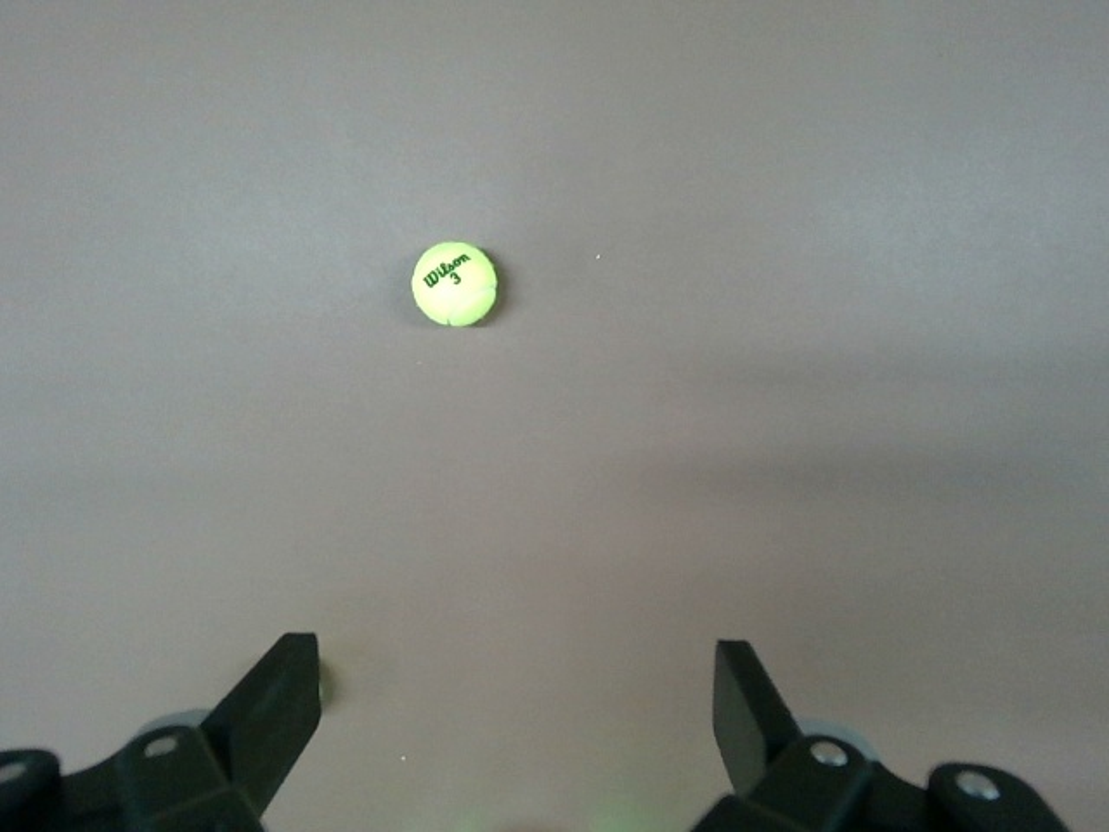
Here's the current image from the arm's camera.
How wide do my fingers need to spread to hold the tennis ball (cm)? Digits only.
6.7
